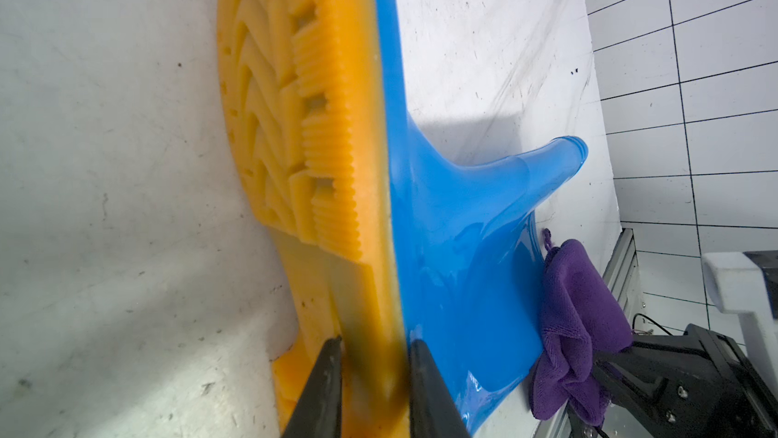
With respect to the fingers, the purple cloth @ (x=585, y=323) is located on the right.
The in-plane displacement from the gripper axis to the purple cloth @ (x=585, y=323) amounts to 17.6 centimeters to the right and 12.2 centimeters down.
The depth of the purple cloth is 24.8 centimeters.
